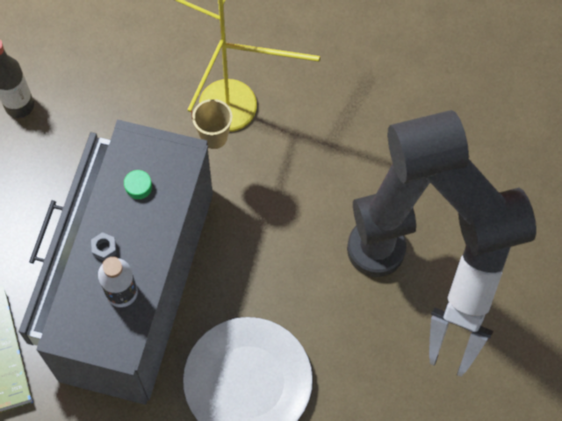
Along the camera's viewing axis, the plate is 2.1 m out.
